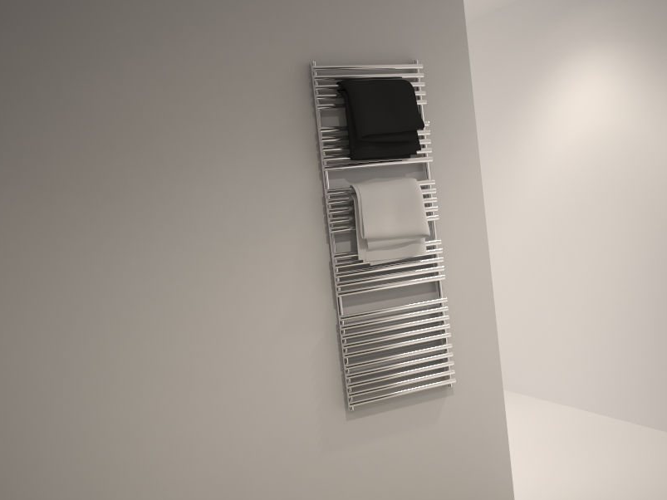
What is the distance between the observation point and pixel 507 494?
10.1ft

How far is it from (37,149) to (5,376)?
71cm

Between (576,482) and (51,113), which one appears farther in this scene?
(576,482)

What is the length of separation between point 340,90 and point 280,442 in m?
1.29

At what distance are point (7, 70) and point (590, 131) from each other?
313 cm

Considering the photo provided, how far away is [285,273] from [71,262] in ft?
2.43

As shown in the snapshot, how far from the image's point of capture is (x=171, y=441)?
2462mm

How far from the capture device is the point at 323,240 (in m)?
2.71

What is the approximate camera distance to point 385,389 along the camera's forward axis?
283cm

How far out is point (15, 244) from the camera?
2.25m

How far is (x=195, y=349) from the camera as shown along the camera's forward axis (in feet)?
8.19

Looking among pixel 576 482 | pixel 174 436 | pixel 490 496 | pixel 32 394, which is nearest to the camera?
pixel 32 394

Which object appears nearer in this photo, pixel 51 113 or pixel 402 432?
pixel 51 113

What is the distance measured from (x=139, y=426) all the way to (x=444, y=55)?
71.8 inches

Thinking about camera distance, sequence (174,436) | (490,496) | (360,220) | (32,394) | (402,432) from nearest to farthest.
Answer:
(32,394), (174,436), (360,220), (402,432), (490,496)

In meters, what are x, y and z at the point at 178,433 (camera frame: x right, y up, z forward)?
(-0.52, -0.62, 2.47)

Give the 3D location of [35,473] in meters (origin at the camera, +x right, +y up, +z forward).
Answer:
(-0.93, -0.70, 2.27)

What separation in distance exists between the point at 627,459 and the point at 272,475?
1951 mm

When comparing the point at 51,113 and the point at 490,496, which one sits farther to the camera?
the point at 490,496

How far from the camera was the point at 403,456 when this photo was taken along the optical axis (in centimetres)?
286

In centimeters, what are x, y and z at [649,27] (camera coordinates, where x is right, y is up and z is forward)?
(159, 112, 376)

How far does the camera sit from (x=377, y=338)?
276 cm

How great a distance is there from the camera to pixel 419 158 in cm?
285
